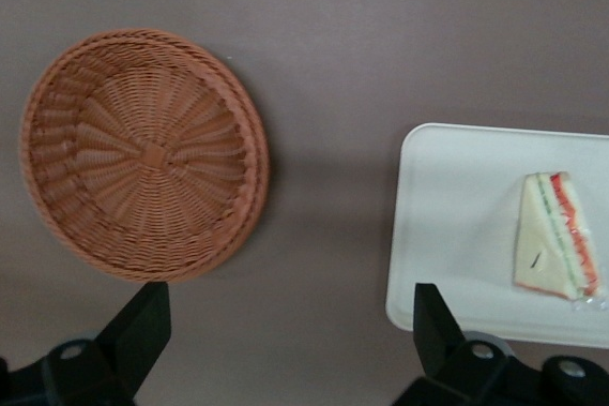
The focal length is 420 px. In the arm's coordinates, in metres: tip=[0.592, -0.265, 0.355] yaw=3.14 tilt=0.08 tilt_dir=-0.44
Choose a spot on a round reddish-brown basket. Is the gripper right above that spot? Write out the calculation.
Round reddish-brown basket: pixel (146, 151)
Going straight down, the gripper lands at: (335, 159)
Gap right in the picture ≈ -0.232 m
Gap up in the picture ≈ 0.013 m
Picture right, in the arm's axes = (cos(yaw), sin(yaw)) = (cos(3.14), sin(3.14)) = (-1.000, 0.002)
Picture up, in the arm's axes = (-sin(yaw), cos(yaw)) = (-0.002, -1.000)
Move = gap right * picture right + gap up * picture up = -0.232 * (-1.000, 0.002) + 0.013 * (-0.002, -1.000) = (0.232, -0.013) m
New position = tip + move = (0.592, -0.265) + (0.232, -0.013) = (0.824, -0.278) m
Distance to move = sqrt(0.232^2 + (-0.013)^2) = 0.232 m
Lined up (within 0.02 m)? 0.232 >= 0.02, so no
